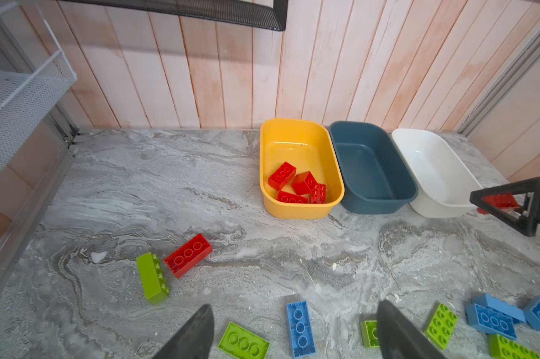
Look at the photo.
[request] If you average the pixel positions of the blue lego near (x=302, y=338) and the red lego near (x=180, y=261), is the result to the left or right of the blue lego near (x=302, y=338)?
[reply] left
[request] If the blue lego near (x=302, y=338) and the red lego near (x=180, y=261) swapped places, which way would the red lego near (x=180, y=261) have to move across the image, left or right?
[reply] right
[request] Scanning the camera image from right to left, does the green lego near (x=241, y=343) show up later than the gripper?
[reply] yes
